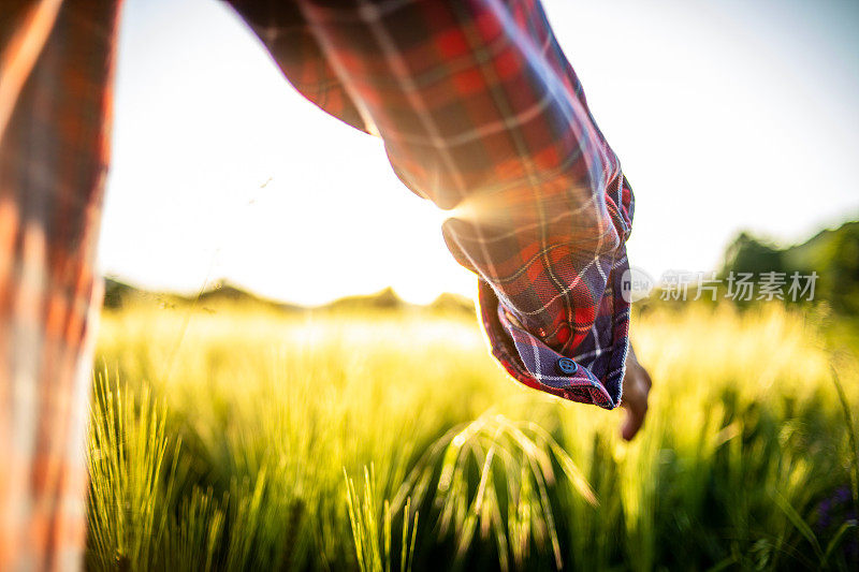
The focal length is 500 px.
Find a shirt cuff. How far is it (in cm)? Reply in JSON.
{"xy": [573, 364], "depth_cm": 38.4}
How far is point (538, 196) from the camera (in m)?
0.328
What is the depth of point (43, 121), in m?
0.266
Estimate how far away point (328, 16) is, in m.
0.270
